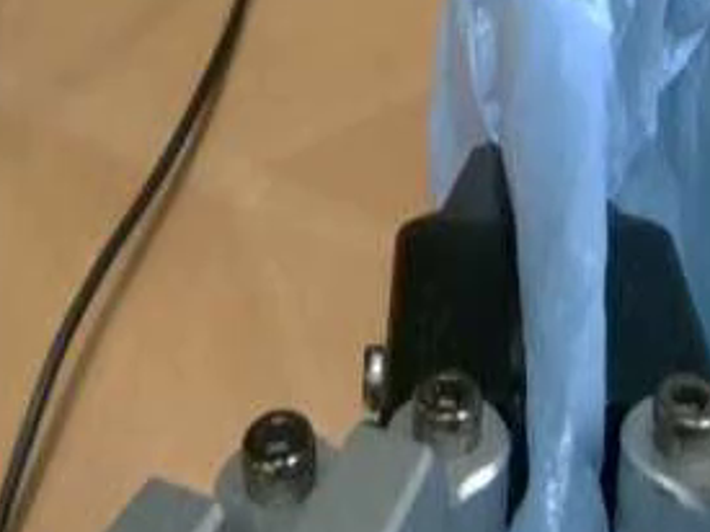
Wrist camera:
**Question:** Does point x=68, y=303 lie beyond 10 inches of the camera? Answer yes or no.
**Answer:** yes

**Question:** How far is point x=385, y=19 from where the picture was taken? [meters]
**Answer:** 0.472 meters

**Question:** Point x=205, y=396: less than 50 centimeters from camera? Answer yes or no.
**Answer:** yes

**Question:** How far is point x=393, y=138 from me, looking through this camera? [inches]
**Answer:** 17.2 inches

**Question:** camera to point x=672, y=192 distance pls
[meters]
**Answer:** 0.146 meters

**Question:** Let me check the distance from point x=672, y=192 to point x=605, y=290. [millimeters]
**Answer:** 56 millimeters

